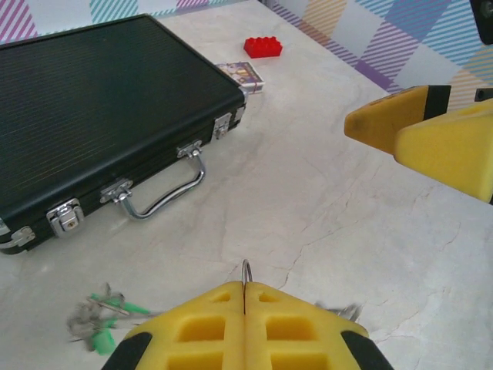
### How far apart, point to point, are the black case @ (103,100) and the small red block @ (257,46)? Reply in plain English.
roughly 325 mm

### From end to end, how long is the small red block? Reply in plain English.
About 69 mm.

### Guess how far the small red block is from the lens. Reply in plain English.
That's 535 mm.

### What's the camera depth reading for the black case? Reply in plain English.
Somewhere near 309 mm.

